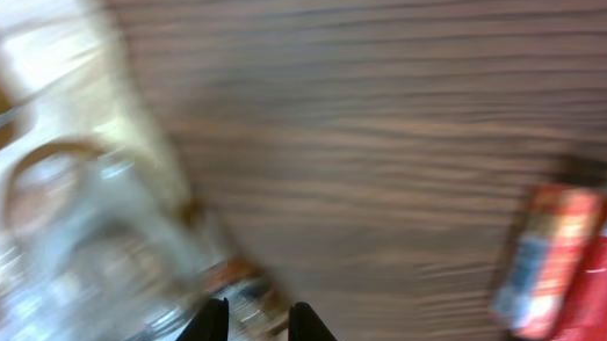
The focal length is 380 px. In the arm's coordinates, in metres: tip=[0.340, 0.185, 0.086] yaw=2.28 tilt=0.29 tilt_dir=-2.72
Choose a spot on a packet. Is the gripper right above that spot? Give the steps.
Packet: at (64, 254)
Going straight down, the gripper lands at: (245, 224)
Gap right in the picture ≈ -0.088 m
Gap up in the picture ≈ -0.013 m
Picture right, in the arm's axes = (cos(yaw), sin(yaw)) = (cos(2.28), sin(2.28)) = (-0.651, 0.759)
Picture up, in the arm's axes = (-sin(yaw), cos(yaw)) = (-0.759, -0.651)
Move = gap right × picture right + gap up × picture up = -0.088 × (-0.651, 0.759) + (-0.013) × (-0.759, -0.651) = (0.067, -0.058) m
Target = tip + move = (0.340, 0.185) + (0.067, -0.058) = (0.407, 0.127) m
Length of the move = √(0.067² + (-0.058)²) = 0.089 m
Lined up (within 0.02 m)? 0.089 ≥ 0.02, so no
